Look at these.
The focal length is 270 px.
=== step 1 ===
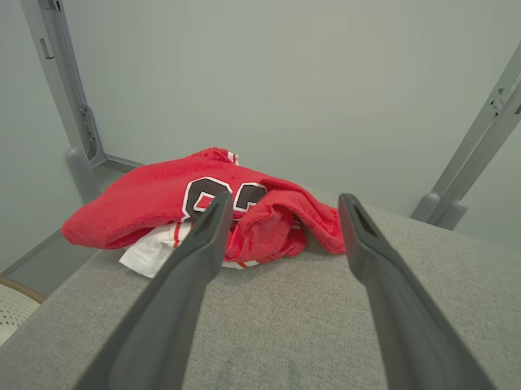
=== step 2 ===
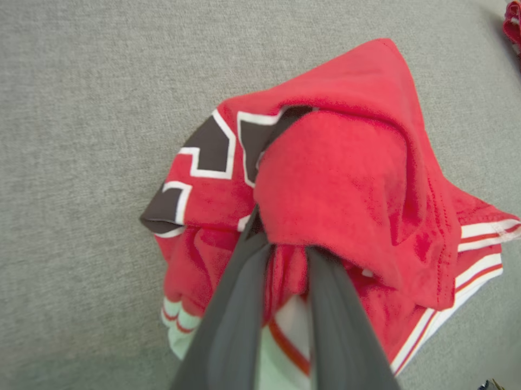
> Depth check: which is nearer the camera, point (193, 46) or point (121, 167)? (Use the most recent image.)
Point (121, 167)
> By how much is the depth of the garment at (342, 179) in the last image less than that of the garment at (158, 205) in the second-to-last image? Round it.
16 cm
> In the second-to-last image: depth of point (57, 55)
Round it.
68 cm
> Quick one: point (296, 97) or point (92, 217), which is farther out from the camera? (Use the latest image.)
Point (92, 217)
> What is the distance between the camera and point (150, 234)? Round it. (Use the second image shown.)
13 cm
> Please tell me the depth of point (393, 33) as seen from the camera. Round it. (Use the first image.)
46 cm
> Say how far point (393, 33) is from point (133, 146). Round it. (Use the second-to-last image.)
77 cm
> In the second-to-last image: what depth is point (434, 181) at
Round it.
60 cm
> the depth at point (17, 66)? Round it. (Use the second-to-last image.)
45 cm
